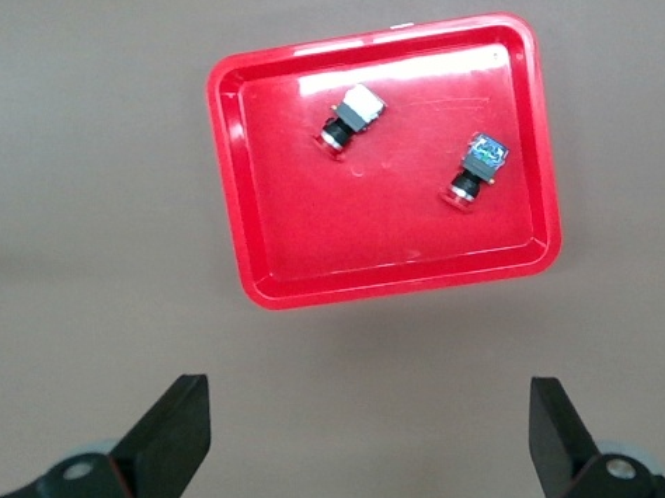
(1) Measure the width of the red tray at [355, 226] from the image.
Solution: 0.330 meters wide.
